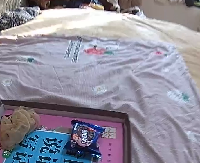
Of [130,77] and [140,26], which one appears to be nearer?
[130,77]

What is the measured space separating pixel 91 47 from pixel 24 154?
0.524m

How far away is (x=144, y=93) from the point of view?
1.576ft

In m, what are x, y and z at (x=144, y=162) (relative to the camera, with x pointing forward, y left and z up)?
(0.315, -0.091, -0.153)

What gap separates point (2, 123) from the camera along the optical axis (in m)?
0.307

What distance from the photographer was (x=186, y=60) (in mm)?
781

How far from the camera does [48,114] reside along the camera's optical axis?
0.396m

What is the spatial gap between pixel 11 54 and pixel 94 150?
52.1 cm

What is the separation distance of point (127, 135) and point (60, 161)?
14.6 cm

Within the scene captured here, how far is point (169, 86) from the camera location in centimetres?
54.1

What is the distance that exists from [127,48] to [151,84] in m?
0.269

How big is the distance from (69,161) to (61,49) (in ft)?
1.582

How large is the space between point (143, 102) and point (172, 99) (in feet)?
0.349

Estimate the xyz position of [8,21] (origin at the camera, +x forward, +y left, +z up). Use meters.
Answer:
(1.048, 0.585, 0.436)

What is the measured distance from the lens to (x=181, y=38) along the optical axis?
3.584ft

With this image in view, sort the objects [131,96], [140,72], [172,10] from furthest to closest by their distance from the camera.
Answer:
[172,10], [140,72], [131,96]

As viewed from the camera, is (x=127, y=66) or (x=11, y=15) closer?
(x=127, y=66)

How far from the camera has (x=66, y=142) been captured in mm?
337

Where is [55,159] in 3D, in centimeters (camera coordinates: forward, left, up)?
(30.2, 8.1, -14.5)

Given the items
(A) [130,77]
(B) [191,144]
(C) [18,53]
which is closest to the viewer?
(B) [191,144]

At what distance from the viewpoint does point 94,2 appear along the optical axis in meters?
1.883

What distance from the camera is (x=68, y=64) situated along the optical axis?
0.581m
